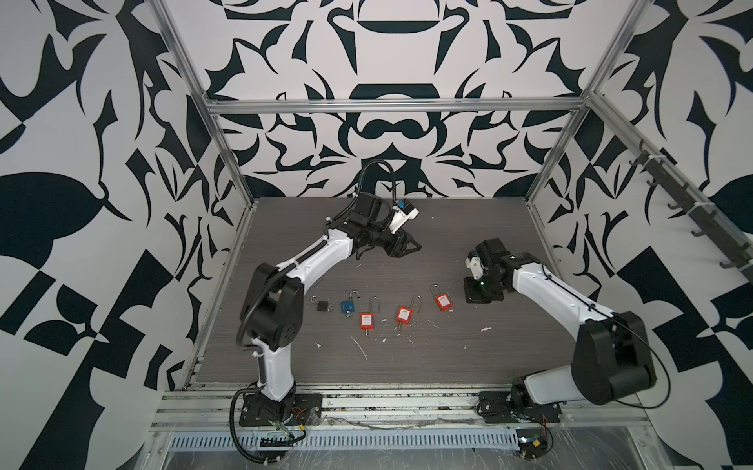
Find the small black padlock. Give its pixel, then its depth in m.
(321, 305), 0.940 m
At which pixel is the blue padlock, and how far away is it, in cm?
(349, 306), 92.7 cm
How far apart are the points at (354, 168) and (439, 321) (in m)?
0.646
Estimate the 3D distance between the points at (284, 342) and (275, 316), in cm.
5.9
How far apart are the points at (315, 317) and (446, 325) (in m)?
0.407
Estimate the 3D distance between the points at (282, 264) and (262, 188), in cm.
81.6
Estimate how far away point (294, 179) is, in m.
1.221
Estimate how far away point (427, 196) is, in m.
1.293
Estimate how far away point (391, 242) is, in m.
0.785
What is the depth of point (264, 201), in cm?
126.0
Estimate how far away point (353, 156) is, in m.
1.147
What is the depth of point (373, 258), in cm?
80.6
